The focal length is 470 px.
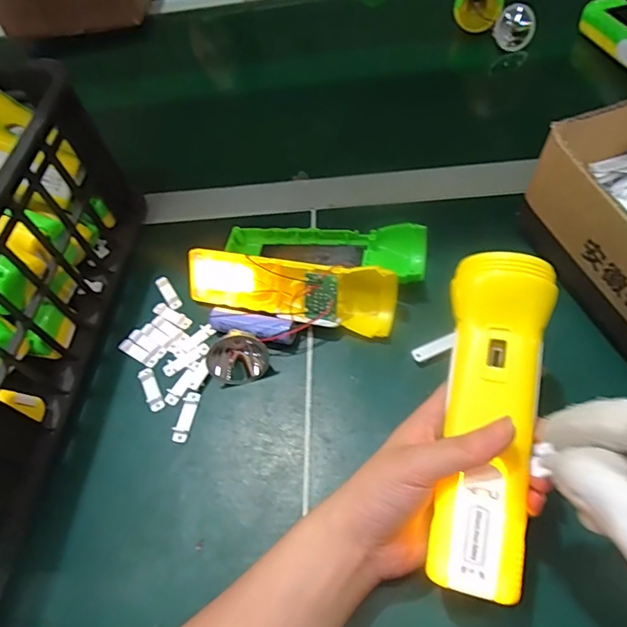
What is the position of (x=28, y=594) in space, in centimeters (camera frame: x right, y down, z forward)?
(-17.5, 17.2, 28.5)

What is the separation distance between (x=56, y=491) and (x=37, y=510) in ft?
0.049

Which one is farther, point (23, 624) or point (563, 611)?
point (23, 624)

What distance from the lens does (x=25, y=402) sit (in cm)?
32.2

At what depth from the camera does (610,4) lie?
0.513 metres

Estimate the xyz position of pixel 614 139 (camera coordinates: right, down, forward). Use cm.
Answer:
(21.7, -12.5, 34.3)

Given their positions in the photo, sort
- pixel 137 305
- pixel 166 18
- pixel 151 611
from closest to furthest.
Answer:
pixel 151 611 < pixel 137 305 < pixel 166 18

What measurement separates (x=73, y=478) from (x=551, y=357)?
1.220 ft

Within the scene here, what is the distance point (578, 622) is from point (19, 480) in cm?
34.7

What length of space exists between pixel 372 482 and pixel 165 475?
0.157 meters

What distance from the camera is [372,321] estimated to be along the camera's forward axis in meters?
0.355

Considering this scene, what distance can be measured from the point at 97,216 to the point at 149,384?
0.159 m

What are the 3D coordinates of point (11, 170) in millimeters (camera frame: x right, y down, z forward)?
(-193, -91, 302)

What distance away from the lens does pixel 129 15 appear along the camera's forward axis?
70.4cm

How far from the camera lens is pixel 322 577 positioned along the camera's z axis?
0.231 meters

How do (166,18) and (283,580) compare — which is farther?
(166,18)

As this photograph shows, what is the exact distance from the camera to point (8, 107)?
1.225 feet

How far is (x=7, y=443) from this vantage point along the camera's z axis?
29.9 cm

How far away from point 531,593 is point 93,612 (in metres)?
0.251

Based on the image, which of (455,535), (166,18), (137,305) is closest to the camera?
(455,535)

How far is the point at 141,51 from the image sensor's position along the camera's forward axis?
0.719 metres

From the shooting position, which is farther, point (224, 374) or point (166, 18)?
point (166, 18)

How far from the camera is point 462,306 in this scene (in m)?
0.251
